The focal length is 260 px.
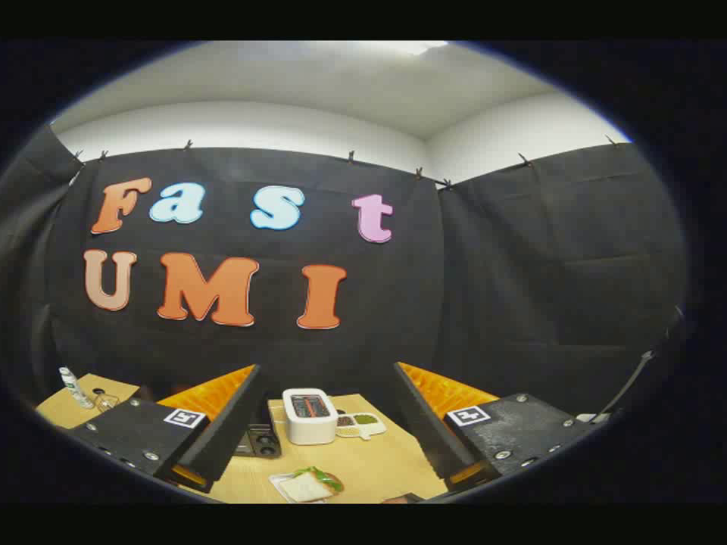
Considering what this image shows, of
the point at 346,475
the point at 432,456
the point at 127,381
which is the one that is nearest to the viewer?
the point at 432,456

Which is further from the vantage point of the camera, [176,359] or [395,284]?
[395,284]

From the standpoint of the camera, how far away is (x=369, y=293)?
86.8cm

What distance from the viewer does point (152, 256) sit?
0.601m

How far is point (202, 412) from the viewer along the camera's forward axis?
2.96 inches

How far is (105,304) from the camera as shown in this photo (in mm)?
501

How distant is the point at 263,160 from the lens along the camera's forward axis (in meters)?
0.776

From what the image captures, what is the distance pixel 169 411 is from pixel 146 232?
0.877 metres

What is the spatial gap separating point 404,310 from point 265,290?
0.500 m

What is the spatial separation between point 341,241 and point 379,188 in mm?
283

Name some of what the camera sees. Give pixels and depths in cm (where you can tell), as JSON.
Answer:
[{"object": "sandwich", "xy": [309, 485], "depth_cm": 29.4}, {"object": "white toaster", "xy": [309, 416], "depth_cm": 45.4}, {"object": "small divided dish", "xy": [360, 425]}, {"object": "wooden table", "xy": [383, 465], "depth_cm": 36.8}, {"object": "bottle", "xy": [74, 387]}, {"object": "dark appliance", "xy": [259, 441], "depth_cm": 35.3}]

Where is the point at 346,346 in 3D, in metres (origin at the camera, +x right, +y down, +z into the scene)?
(-0.054, 0.247, 0.822)

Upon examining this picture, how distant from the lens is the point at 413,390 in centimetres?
11.4

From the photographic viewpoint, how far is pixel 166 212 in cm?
62.3

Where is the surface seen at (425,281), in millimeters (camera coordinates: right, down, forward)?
(254, 35, 964)

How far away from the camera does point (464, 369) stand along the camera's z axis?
906 millimetres

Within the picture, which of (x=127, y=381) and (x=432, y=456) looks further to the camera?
(x=127, y=381)

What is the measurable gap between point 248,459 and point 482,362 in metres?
0.887
